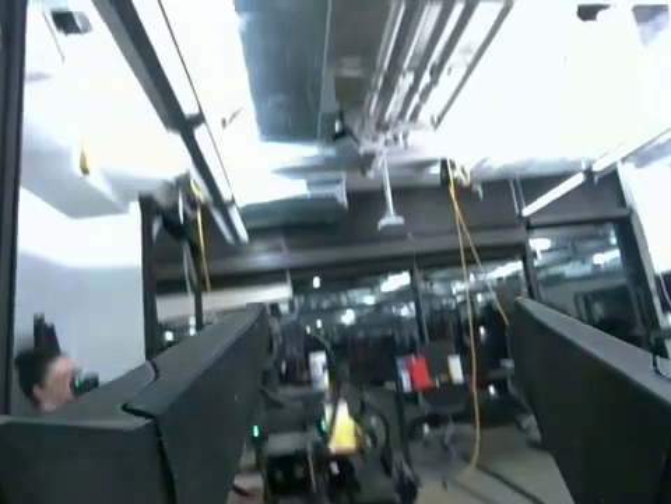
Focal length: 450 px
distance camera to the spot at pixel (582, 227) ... 499.7 cm
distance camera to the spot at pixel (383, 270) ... 501.9 cm
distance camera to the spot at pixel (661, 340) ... 342.8 cm
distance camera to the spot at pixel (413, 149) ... 453.6 cm
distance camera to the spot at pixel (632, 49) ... 359.2 cm
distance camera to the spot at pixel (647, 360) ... 7.1 cm
